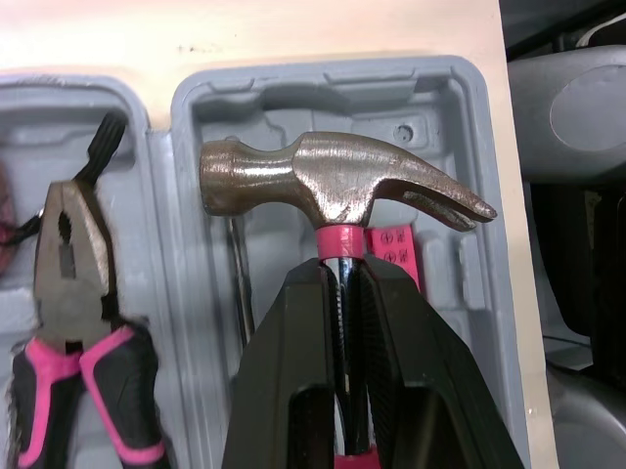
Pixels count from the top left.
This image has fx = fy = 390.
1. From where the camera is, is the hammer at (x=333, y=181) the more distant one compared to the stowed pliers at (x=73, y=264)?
no
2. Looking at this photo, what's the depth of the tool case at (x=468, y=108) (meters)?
0.152 m
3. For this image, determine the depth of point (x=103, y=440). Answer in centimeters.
14.5 cm
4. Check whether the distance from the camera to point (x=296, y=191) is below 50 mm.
no
